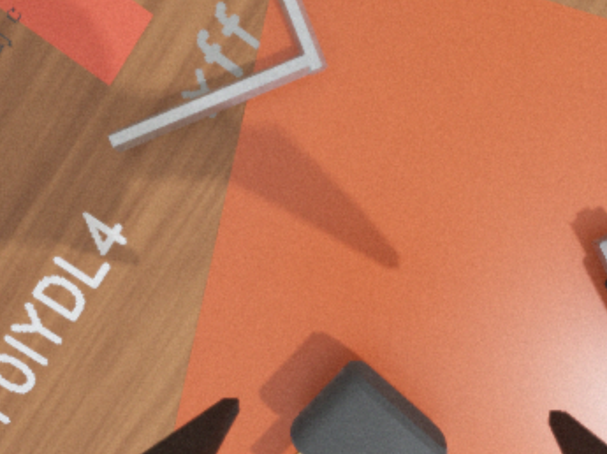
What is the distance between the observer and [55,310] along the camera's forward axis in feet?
0.641

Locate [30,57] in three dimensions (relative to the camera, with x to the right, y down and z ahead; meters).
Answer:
(-0.083, -0.052, 0.189)

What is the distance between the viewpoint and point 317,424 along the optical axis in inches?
6.47

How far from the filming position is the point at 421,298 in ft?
0.578

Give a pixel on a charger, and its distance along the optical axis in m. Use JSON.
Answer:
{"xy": [363, 444], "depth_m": 0.162}

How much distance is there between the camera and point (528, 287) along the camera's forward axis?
0.558 feet

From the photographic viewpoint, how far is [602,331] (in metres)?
0.167

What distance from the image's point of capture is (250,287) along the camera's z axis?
184mm

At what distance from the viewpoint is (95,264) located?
0.630ft

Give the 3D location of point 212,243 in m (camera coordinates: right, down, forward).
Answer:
(-0.029, 0.006, 0.186)

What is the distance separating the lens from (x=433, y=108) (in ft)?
0.560

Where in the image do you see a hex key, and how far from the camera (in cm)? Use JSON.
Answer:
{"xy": [240, 87], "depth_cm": 17.3}
